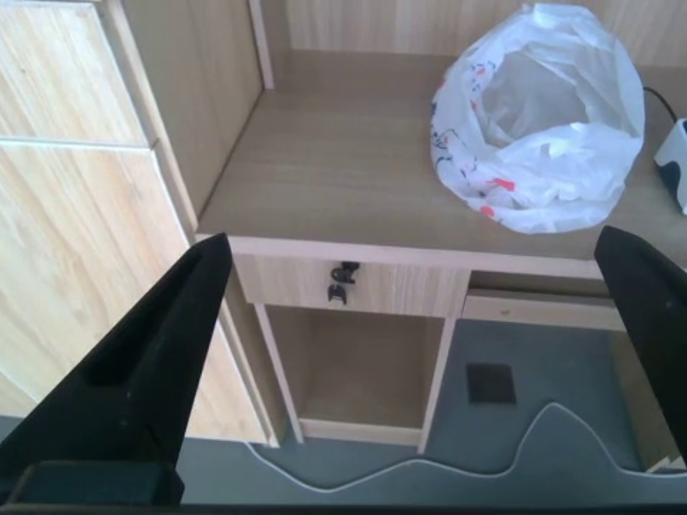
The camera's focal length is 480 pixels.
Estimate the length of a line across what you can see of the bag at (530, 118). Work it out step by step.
True size ≈ 24.1 cm
Endpoints: (432, 118), (643, 118)
Size in pixels = 643 - 432 = 211 px
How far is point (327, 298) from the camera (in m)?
0.615
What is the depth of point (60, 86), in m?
0.420
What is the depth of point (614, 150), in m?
0.498
